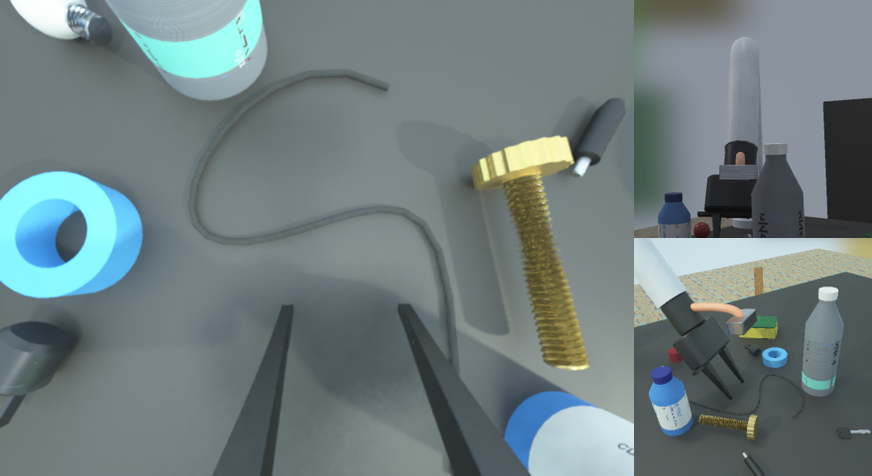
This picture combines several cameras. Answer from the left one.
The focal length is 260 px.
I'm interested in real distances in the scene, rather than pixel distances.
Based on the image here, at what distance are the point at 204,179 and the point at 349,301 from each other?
0.336 feet

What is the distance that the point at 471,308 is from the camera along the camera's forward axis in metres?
0.139

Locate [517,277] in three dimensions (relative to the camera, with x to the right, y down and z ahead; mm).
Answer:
(108, 21, 142)

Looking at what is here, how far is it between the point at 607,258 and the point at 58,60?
0.326 m

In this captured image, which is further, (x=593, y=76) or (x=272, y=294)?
(x=593, y=76)

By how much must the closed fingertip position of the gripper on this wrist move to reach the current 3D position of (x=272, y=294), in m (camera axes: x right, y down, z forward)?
(-0.037, -0.005, 0.009)

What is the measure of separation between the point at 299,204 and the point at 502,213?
11.2 centimetres

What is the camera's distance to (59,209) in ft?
0.439

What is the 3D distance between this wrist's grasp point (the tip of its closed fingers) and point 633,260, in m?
0.161

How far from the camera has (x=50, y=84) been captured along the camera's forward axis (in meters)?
0.149

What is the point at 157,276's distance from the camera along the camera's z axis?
0.138 metres

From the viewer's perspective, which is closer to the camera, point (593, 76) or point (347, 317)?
point (347, 317)

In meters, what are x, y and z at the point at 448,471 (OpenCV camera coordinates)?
(0.064, 0.114, 0.129)

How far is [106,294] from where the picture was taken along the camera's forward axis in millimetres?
136

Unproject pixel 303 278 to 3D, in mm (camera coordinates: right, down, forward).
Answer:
(-7, 21, 139)

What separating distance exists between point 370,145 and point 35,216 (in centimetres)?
17.1

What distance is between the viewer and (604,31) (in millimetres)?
162

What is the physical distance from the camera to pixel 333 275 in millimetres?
140

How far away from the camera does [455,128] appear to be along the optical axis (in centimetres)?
15.2

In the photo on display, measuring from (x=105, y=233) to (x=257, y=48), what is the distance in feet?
0.388

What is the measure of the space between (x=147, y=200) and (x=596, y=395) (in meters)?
0.255

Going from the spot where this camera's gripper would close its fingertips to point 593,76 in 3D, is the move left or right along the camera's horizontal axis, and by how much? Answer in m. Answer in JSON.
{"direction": "right", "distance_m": 0.151}

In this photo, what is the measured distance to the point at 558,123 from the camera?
0.504 ft
